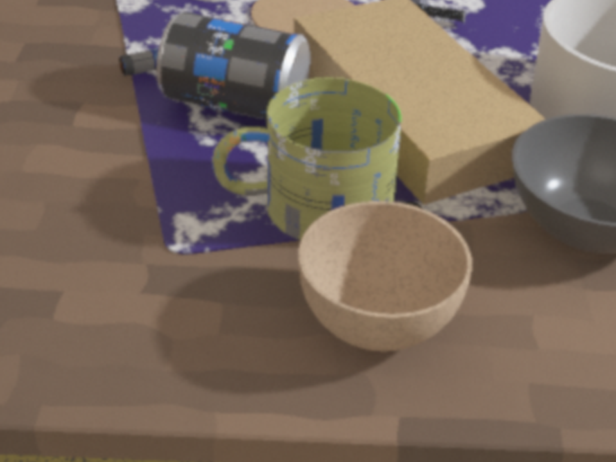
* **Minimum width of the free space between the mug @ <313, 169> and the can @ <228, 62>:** 4 centimeters
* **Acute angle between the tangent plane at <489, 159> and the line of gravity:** 0 degrees
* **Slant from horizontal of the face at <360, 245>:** 65 degrees
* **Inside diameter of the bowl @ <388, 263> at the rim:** 11 centimeters
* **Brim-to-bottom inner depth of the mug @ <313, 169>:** 8 centimeters
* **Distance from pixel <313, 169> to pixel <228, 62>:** 16 centimeters
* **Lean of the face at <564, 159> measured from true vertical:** 34 degrees
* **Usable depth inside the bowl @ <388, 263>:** 6 centimeters
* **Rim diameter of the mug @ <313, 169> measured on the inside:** 9 centimeters
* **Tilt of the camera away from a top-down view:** 50 degrees
